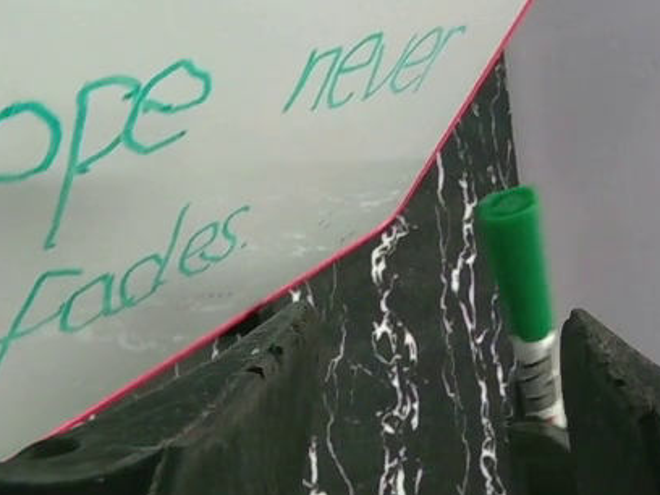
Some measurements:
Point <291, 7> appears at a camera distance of 22.9 centimeters.
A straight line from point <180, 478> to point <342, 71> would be 23.4 centimeters long.
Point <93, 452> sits 7.8 centimeters from the camera.
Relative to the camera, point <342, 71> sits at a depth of 28.8 centimeters.
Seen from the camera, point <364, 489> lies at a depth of 51.4 centimeters.
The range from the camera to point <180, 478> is 7.5 centimeters.
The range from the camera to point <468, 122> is 67.2 centimeters.
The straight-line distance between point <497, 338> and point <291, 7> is 50.0 centimeters.
